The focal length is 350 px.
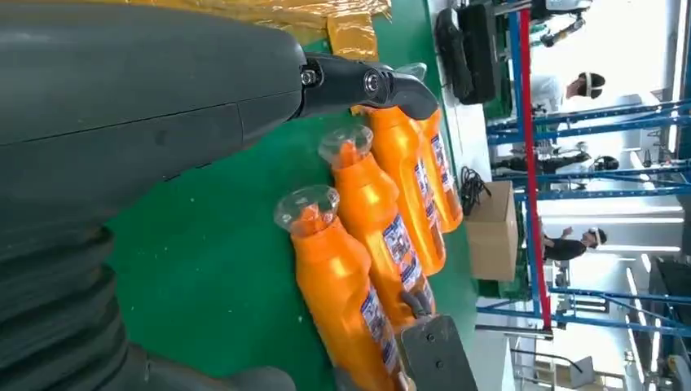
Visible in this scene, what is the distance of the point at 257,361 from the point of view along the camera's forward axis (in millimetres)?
293

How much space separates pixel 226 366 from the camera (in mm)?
265

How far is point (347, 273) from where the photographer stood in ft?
0.99

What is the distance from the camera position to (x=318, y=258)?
299 mm

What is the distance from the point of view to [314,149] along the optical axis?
0.37 m
